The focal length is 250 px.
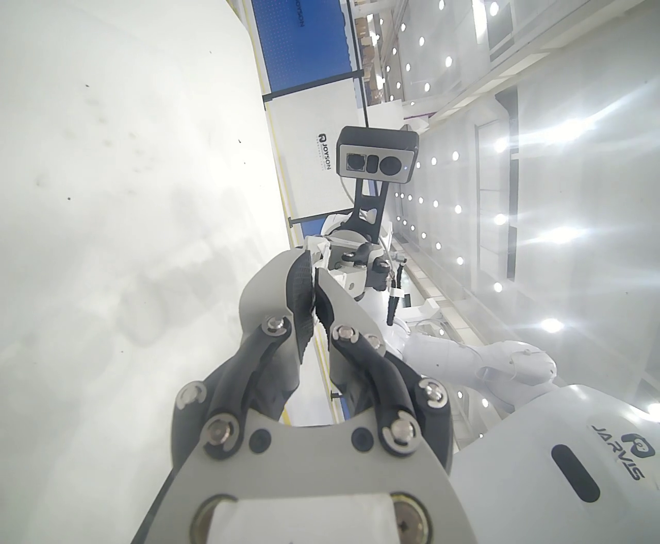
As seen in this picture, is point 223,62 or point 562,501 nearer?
point 562,501

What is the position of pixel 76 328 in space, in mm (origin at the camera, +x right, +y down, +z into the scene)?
(-154, 36, 146)

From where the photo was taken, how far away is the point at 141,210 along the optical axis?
0.687 feet

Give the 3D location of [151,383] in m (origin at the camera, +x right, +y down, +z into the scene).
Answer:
(-0.143, 0.094, 0.202)

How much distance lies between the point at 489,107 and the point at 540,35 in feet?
4.473

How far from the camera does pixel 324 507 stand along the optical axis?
0.156 feet

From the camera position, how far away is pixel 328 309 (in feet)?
0.357

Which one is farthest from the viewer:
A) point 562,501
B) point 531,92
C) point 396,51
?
point 396,51

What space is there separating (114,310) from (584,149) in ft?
16.516

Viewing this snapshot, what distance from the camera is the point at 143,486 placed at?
0.585ft

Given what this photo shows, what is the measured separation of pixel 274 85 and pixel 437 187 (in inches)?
188.81

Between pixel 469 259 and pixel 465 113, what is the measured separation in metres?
3.034

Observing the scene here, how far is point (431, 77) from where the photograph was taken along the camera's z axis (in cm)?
496.9

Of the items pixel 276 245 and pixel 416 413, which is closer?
pixel 416 413

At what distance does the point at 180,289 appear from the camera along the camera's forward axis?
254 millimetres

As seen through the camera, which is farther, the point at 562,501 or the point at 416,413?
the point at 562,501

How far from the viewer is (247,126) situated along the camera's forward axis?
1.622 feet

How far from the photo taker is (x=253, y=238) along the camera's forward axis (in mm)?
477

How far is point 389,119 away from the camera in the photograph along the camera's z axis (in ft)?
15.969

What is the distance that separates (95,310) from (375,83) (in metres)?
7.520

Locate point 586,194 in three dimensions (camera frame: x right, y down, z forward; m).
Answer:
(3.691, -1.079, 3.148)

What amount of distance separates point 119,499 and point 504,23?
589.0 cm

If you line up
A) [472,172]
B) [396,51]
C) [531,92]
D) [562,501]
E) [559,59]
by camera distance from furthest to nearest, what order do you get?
[396,51], [472,172], [531,92], [559,59], [562,501]
